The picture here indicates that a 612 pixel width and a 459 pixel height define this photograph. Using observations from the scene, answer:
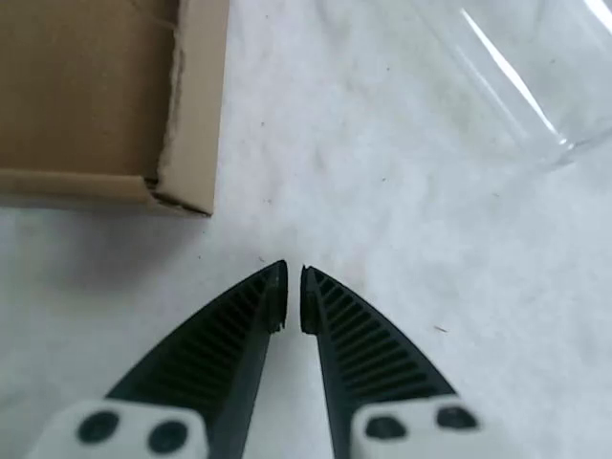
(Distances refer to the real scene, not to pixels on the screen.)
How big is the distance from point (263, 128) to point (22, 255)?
0.324 feet

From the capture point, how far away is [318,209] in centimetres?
15.6

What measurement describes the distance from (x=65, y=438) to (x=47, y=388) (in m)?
0.102

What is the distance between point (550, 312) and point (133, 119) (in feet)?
0.539

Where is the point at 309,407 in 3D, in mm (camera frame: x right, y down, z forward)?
(-2, 61, 149)

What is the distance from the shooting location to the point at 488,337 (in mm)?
151

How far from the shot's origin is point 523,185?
0.508 ft

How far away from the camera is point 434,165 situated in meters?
0.156

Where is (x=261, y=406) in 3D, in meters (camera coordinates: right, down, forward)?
(-0.018, 0.061, 0.149)

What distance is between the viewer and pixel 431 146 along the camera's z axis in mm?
157

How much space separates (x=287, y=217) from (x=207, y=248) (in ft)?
0.102

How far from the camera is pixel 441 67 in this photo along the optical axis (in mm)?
159

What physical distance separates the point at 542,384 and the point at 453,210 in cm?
6.7

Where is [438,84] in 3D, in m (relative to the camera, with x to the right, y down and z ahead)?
(0.045, -0.053, 0.159)

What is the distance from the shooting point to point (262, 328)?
0.377 feet

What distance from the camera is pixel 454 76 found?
6.25 inches

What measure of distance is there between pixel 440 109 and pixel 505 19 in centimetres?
4.2

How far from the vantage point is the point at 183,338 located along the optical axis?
0.101 metres
